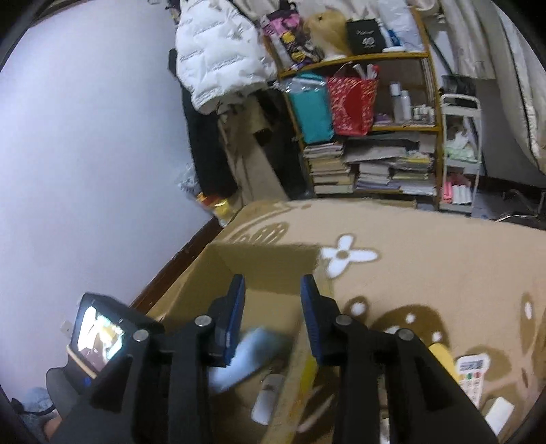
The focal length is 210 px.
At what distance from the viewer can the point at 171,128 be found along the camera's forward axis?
0.968m

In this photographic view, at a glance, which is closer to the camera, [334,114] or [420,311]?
[420,311]

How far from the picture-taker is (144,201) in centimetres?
93.7

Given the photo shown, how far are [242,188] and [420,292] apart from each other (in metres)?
0.986

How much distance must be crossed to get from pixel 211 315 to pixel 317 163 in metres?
0.994

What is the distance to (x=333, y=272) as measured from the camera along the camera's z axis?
296 mm

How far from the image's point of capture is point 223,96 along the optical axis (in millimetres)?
712

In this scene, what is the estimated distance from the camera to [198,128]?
33.84 inches

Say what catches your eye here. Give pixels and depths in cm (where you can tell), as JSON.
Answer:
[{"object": "blue bottle", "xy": [252, 351]}, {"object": "box", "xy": [266, 263], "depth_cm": 23.9}, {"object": "cluttered shelf", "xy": [370, 139], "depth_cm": 87.0}, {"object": "remote control", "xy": [472, 379]}, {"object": "beige patterned rug", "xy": [426, 266], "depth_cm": 23.9}]

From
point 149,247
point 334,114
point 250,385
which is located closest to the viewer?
point 250,385

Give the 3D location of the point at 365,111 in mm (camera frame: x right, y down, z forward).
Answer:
(363, -450, 679)

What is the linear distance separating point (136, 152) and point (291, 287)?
1027 millimetres

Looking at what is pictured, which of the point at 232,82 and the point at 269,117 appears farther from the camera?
the point at 269,117

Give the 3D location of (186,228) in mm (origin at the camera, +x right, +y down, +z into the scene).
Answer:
(-513, 14, 1179)

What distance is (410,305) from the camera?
209mm

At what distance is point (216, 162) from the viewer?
94.9 centimetres

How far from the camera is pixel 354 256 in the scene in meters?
0.306

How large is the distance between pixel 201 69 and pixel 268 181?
25.44 inches
